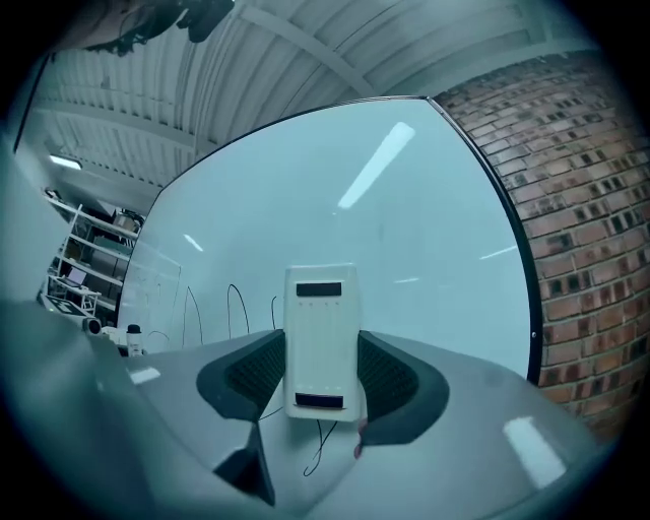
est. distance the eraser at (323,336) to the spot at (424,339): 0.080 m
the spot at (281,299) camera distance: 0.143 m
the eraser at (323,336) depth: 0.093 m
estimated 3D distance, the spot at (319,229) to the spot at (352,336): 0.109 m
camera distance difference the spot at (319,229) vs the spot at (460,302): 0.060 m
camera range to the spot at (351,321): 0.094 m
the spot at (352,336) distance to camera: 0.092 m
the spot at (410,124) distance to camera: 0.196 m
